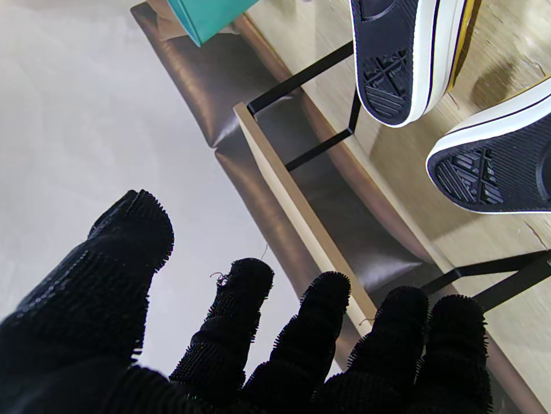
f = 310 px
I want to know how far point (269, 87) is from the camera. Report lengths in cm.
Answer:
66 cm
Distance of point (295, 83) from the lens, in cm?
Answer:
35 cm
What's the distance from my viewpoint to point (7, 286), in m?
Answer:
0.54 m
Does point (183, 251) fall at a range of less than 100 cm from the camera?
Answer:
Yes
